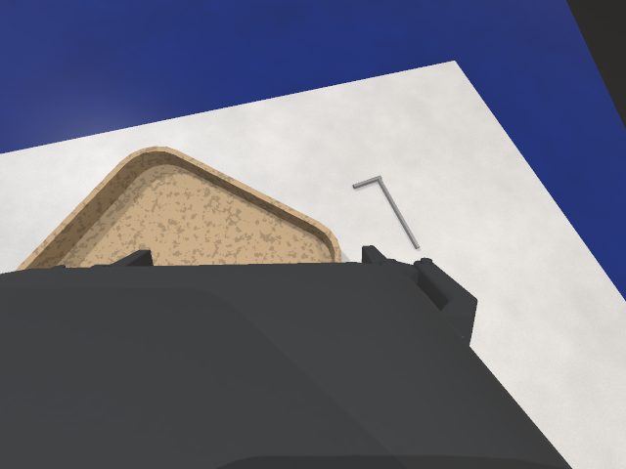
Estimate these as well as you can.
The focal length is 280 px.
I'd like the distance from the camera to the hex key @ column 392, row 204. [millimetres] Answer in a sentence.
That's 182 mm.
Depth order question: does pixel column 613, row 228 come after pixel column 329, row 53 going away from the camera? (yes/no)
No
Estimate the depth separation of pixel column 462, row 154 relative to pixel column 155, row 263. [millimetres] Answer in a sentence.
My estimate is 45 mm.
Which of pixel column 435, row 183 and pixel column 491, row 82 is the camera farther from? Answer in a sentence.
Pixel column 491, row 82 is further away.
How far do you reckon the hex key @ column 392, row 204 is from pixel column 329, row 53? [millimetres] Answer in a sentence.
I get 148 mm.
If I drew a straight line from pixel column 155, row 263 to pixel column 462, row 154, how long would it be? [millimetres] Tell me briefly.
214 mm or so.
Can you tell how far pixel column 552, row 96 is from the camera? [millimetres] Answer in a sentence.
The camera is 234 mm from pixel column 552, row 96.
